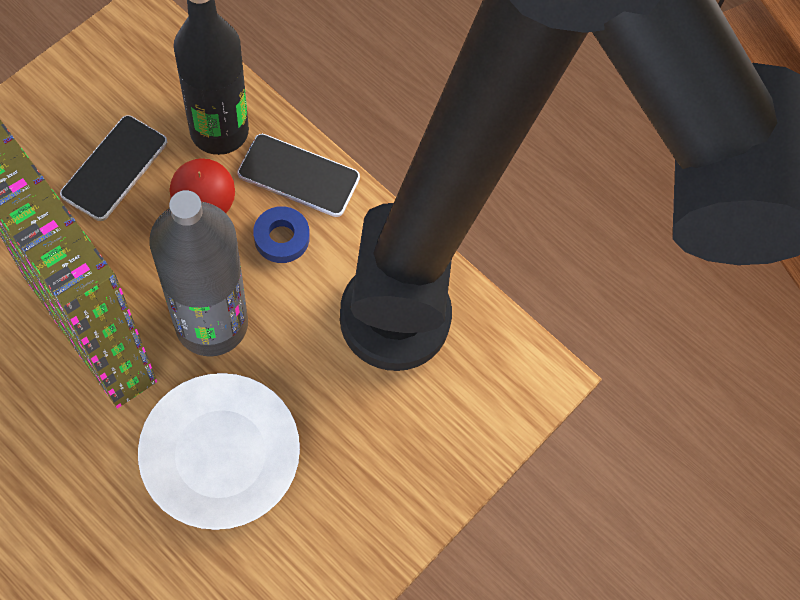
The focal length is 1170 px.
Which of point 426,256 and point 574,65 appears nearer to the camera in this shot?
point 426,256

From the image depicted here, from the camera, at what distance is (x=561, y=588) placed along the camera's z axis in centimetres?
220.9

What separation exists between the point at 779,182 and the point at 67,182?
948 mm

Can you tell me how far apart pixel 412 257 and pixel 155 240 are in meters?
0.259

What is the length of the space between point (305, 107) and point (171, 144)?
3.588ft

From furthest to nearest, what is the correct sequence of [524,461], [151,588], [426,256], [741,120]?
[524,461], [151,588], [426,256], [741,120]

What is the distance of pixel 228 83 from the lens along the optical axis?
4.469 feet

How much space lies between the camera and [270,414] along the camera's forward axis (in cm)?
136.0

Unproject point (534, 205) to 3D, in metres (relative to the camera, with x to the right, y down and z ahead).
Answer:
(0.288, -0.202, 2.515)

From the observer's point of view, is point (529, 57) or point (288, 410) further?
point (288, 410)

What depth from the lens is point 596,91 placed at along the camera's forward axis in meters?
2.635

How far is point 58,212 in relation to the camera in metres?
1.107

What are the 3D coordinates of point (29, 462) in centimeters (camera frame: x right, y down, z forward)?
(-42.1, 18.4, 133.4)

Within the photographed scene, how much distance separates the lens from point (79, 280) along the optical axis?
1.083 meters

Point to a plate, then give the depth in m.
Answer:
(218,451), 1.349 m

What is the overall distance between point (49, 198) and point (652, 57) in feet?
1.997

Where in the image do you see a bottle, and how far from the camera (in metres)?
[200,274], 1.180 metres

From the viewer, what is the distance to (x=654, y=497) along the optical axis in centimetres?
228.8

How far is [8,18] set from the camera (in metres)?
2.603
